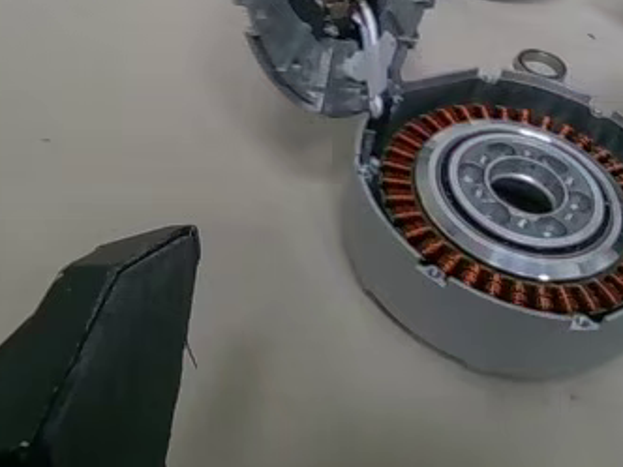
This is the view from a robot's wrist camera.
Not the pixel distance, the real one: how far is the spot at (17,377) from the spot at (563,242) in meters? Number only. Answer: 0.126
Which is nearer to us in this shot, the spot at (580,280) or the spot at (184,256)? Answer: spot at (184,256)
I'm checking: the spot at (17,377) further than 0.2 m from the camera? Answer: No.
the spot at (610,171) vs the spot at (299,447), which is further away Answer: spot at (610,171)
